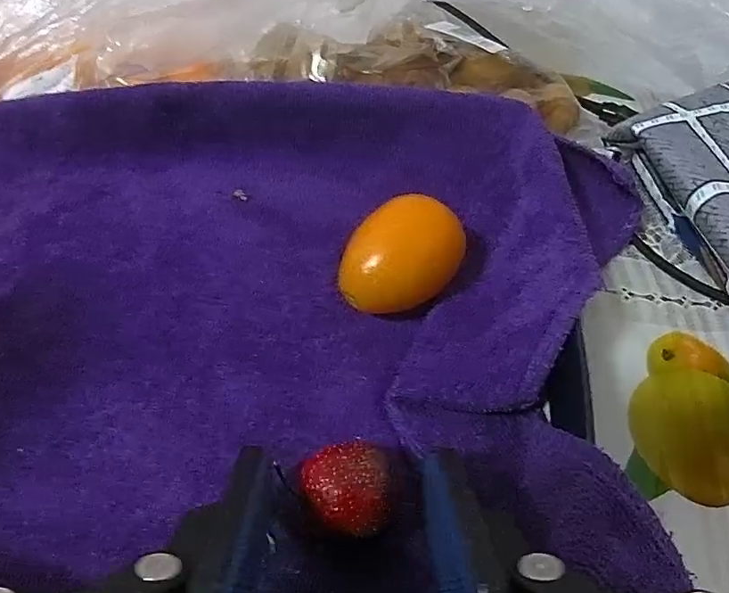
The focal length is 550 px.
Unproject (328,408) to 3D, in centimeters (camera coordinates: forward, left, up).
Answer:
(14.4, 1.0, -3.0)

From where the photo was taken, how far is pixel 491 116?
195 mm

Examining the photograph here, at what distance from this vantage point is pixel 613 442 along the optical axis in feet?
0.463

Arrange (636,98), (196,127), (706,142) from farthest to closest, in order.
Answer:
(636,98) → (196,127) → (706,142)

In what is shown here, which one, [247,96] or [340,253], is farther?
[247,96]

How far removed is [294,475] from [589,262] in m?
0.095

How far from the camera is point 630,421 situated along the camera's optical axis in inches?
5.74

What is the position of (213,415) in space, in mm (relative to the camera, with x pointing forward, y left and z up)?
(144, 41, -32)

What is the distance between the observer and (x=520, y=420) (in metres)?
0.127

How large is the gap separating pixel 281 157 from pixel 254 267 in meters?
0.058

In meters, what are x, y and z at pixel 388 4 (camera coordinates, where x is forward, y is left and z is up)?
(0.211, -0.011, 0.124)

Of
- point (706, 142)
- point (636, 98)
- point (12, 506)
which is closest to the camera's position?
point (12, 506)

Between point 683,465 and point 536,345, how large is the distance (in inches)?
2.49

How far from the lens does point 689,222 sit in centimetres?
18.6

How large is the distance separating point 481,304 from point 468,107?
86 mm

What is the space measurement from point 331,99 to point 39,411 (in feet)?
0.507

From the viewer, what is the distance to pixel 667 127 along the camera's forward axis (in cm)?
19.0

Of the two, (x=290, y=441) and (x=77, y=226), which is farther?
(x=77, y=226)

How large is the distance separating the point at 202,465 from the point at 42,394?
0.201 feet

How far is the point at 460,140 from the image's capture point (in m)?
0.200

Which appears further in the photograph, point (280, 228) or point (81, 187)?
point (81, 187)

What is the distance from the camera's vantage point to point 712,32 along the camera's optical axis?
19.3 cm

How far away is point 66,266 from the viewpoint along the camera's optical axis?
0.608ft
